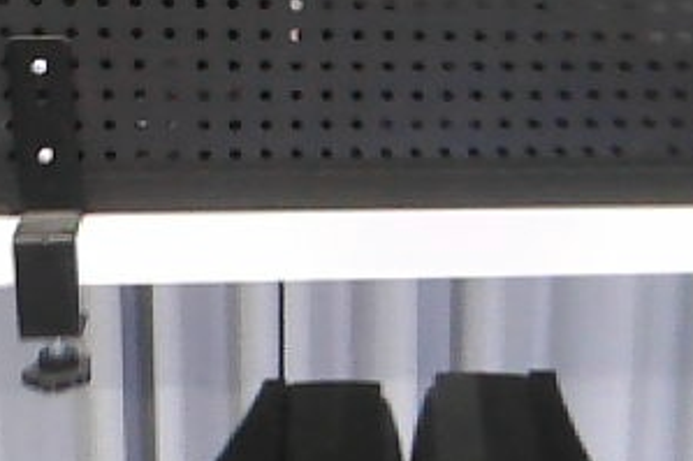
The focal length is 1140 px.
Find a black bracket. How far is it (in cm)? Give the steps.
Position in the image: (42, 68)
Edges: (40, 37), (55, 391)
Span in the image = √((55 - 40)² + (391 - 37)²) = 354 px
Actual span ≈ 18.2 cm
Depth = focal length × actual span / span in the image = 1140 × 18.2 / 354 = 58.6 cm
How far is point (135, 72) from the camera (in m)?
0.589
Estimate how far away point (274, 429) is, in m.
0.106
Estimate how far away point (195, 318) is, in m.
1.333
